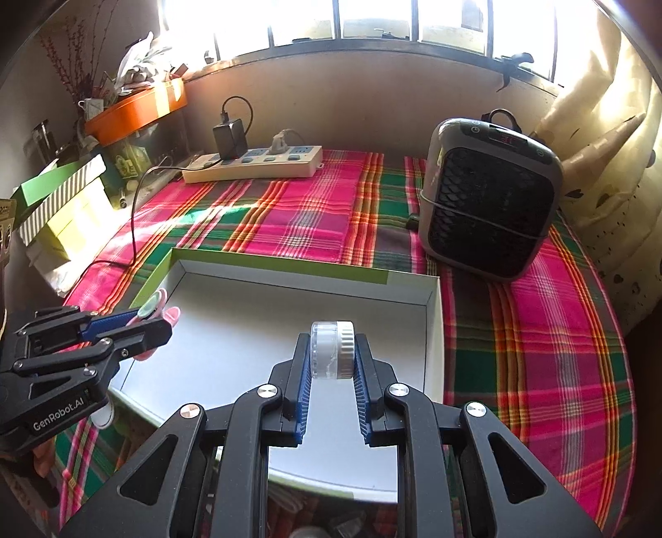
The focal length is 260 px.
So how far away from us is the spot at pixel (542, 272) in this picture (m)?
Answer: 0.21 m
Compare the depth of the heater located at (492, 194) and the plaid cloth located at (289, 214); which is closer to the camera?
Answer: The heater
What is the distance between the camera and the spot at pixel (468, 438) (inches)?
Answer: 2 in
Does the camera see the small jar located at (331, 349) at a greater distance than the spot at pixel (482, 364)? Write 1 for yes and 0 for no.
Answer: 0
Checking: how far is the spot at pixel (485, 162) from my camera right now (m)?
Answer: 0.14 m
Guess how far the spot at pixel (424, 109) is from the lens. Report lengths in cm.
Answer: 36 cm
